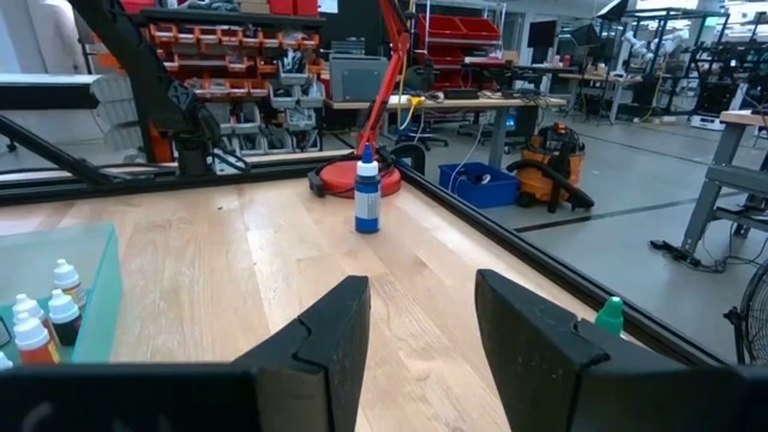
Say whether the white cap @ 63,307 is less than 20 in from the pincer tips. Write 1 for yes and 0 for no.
1
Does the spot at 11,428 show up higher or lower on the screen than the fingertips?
lower
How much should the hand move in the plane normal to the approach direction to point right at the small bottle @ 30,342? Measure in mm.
left by 237, then down by 105
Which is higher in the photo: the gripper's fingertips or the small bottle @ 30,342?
the gripper's fingertips
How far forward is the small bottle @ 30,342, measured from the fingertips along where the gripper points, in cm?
10.5
